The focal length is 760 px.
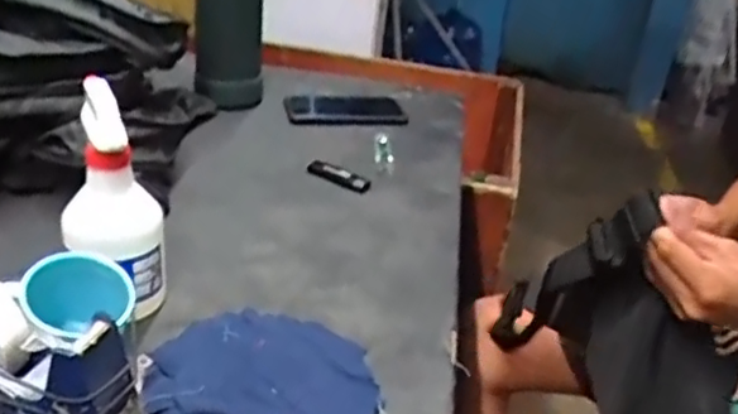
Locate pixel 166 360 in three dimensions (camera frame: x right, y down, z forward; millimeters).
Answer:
(-159, 120, 599)

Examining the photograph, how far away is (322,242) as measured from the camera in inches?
30.67

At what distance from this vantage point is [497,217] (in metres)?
1.310

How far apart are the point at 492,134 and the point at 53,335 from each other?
4.628 feet

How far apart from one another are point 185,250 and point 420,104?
47.7 centimetres

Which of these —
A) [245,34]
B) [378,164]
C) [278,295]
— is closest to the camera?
[278,295]

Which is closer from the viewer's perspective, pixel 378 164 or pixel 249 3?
pixel 378 164

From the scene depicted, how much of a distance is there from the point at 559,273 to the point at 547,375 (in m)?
0.298

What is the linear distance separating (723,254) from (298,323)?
1.191 feet

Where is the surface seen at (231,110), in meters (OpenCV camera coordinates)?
(-0.187, -0.132, 1.041)

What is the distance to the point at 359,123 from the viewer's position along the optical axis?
105.3cm

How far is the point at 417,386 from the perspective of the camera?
0.603 metres

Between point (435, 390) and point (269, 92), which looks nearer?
point (435, 390)

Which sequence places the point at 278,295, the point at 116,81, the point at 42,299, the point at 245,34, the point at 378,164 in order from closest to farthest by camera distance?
the point at 42,299, the point at 278,295, the point at 116,81, the point at 378,164, the point at 245,34

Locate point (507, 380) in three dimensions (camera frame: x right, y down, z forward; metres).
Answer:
(0.186, 0.233, 1.024)

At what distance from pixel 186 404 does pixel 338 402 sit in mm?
111

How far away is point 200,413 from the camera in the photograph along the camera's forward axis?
54.6cm

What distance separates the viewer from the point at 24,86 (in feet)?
2.425

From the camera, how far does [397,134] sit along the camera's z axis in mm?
1025

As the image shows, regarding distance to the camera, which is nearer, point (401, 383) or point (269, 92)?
point (401, 383)

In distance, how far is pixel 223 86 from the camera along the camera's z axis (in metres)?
1.036

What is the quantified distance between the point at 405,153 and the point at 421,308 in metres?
0.327

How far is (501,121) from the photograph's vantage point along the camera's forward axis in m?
1.770
